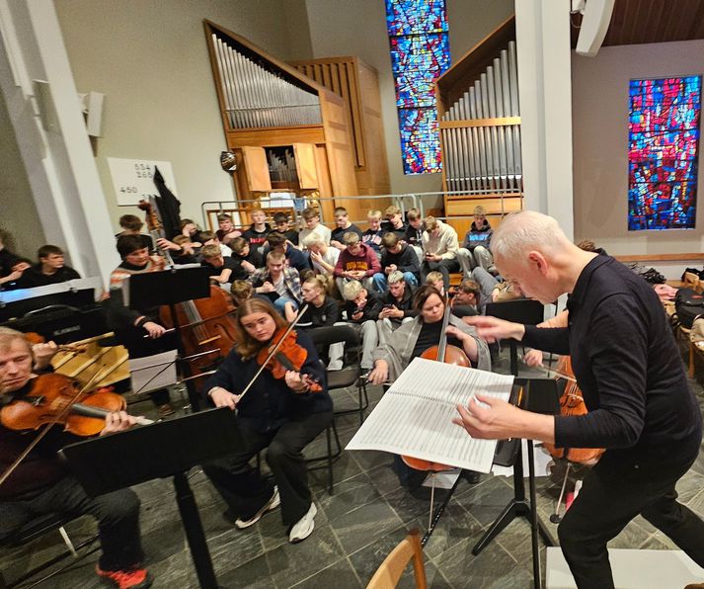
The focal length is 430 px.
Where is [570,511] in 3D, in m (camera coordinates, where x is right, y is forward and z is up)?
(0.68, 1.33, -0.67)

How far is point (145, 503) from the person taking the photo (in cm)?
281

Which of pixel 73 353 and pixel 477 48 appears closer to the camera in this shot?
pixel 73 353

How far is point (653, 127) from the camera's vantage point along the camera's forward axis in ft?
17.5

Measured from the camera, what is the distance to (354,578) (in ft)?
6.81

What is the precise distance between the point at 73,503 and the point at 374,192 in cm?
901

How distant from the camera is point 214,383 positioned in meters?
2.46

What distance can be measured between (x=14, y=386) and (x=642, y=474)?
2611 mm

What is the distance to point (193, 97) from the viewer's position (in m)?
7.57

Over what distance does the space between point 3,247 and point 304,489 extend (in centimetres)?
446

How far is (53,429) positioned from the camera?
2.15 metres

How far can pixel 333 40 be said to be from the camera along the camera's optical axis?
33.8ft

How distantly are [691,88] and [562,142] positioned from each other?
2.86m

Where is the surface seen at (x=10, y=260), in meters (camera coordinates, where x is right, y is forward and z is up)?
(-3.64, 4.58, 0.36)

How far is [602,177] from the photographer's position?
5590 mm

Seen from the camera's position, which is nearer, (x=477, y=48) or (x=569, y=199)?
(x=569, y=199)

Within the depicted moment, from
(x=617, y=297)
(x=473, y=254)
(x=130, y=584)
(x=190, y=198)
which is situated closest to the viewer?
(x=617, y=297)

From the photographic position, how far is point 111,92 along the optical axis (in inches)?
234

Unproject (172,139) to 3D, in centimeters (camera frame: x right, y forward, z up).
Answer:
(-296, 708, 255)

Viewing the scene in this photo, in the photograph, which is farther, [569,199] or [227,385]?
[569,199]

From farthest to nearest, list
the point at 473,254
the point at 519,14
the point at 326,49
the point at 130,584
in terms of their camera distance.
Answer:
1. the point at 326,49
2. the point at 473,254
3. the point at 519,14
4. the point at 130,584

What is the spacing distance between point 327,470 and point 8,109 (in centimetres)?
553

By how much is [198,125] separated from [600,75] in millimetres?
6297
